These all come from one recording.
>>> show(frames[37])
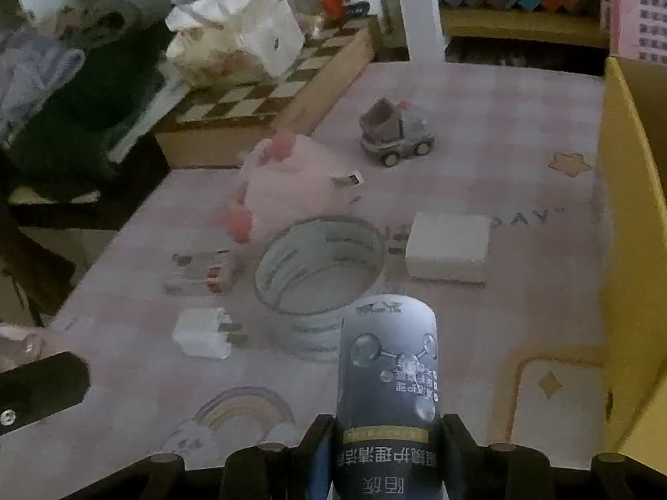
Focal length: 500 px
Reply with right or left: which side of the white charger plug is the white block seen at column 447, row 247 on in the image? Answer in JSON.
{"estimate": "right"}

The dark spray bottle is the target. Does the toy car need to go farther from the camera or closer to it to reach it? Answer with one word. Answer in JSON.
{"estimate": "closer"}

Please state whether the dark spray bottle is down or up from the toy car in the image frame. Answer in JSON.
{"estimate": "down"}

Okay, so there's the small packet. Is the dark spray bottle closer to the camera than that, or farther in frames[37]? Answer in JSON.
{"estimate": "closer"}

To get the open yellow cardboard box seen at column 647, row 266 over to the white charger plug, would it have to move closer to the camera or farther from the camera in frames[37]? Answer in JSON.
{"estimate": "farther"}

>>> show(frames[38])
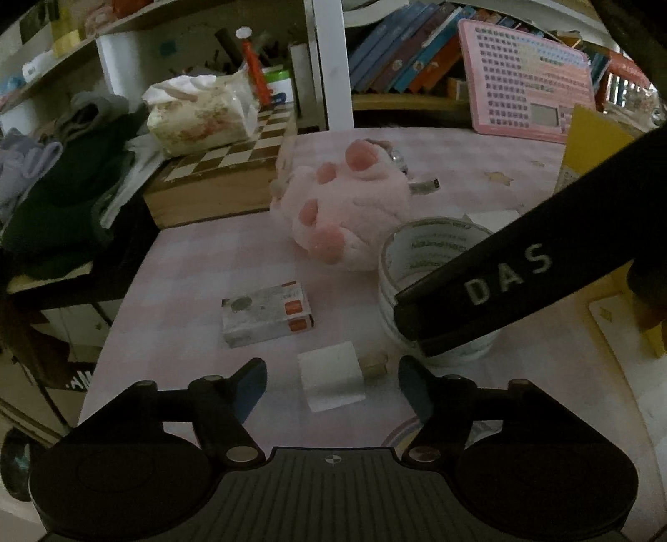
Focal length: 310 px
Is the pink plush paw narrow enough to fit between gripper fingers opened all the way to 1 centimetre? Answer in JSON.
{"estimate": false}

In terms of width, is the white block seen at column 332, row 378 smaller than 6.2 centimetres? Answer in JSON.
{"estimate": true}

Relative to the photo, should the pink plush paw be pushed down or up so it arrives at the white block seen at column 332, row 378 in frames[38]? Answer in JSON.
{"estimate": "down"}

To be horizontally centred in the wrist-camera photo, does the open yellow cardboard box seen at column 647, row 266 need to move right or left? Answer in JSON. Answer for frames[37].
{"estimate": "left"}

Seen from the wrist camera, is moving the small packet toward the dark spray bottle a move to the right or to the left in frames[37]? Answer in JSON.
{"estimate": "right"}

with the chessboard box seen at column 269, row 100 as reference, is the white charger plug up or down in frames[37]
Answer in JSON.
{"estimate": "down"}

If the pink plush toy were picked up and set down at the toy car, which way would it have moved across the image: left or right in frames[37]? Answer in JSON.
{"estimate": "right"}

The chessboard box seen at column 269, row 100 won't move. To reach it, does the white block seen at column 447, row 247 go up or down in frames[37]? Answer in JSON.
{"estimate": "up"}

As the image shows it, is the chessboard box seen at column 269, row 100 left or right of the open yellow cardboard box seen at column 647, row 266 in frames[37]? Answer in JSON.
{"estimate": "left"}

